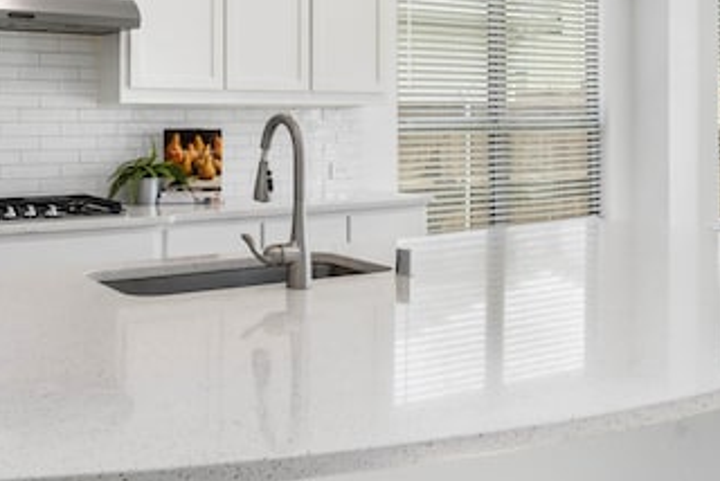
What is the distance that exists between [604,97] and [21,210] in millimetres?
4197

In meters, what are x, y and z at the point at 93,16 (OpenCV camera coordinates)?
(-1.01, -0.85, 3.69)

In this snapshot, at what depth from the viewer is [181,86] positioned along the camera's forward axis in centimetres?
414

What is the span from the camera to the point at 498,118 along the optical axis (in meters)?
6.02

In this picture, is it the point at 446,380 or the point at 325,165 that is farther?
the point at 325,165

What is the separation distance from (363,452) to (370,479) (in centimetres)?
75

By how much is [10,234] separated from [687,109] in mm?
4721

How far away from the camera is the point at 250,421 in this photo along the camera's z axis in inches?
48.4

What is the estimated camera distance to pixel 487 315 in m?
1.87

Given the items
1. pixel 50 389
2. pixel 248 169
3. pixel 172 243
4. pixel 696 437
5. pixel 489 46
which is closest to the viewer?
pixel 50 389

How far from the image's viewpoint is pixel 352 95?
182 inches

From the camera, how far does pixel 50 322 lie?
1793 mm

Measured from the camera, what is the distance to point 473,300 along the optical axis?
202cm

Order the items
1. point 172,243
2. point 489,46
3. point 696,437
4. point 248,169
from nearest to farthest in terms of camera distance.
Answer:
1. point 696,437
2. point 172,243
3. point 248,169
4. point 489,46

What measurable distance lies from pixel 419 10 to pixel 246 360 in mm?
4354

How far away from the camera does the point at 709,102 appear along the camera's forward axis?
6.67 meters

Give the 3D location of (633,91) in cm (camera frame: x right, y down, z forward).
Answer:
(189, -103, 664)

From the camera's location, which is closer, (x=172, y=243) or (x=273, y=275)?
(x=273, y=275)

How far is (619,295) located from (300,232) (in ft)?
2.26

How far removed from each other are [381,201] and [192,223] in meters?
0.96

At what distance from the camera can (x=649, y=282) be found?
224 cm

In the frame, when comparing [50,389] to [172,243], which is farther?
[172,243]

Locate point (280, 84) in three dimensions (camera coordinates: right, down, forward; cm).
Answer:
(-36, -71, 439)
